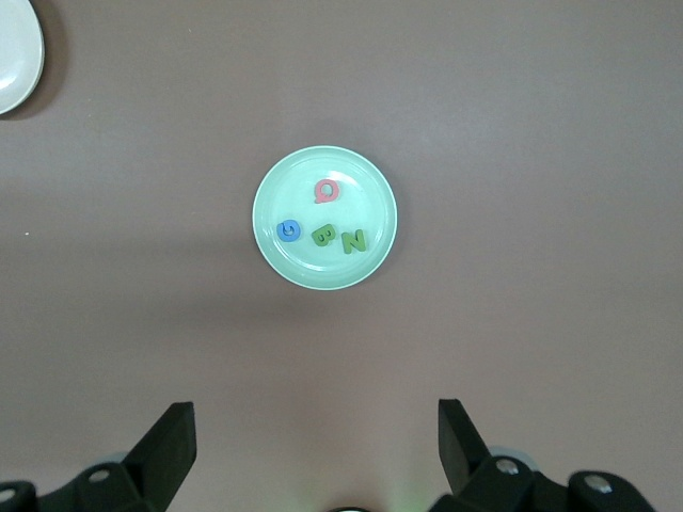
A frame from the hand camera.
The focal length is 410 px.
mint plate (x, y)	x=351, y=187
